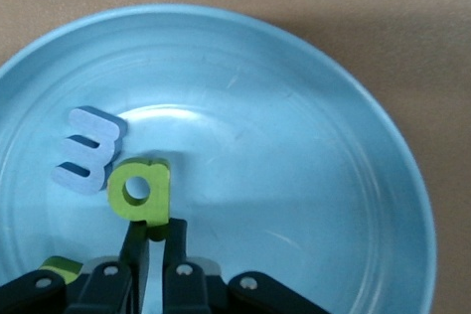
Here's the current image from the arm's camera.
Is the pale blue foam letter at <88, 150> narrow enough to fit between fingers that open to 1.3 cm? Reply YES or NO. NO
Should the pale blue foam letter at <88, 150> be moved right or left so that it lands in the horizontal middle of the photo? Right
